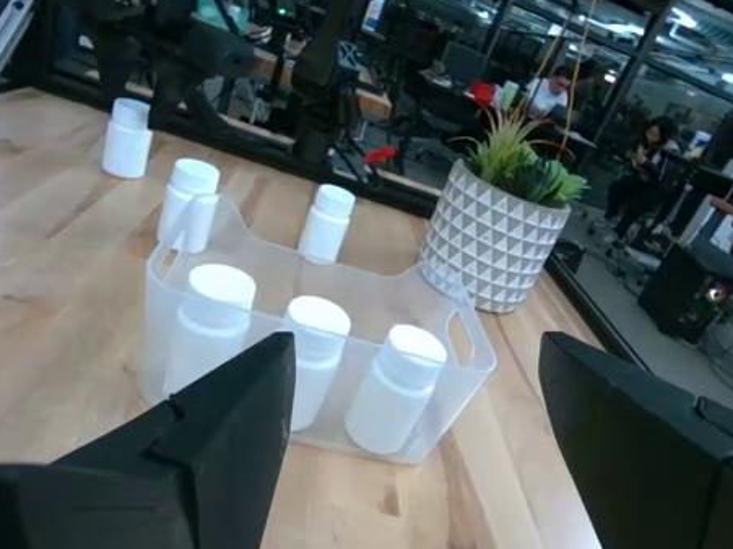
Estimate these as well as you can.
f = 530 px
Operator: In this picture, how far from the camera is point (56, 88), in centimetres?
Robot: 67.6 centimetres.
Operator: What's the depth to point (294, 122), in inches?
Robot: 28.6 inches.
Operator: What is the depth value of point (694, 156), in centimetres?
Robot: 344.9 centimetres.
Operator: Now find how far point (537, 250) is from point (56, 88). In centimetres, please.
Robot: 62.3 centimetres.
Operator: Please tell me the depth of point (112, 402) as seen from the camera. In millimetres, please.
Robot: 288 millimetres.
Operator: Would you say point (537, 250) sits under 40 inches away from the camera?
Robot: Yep.
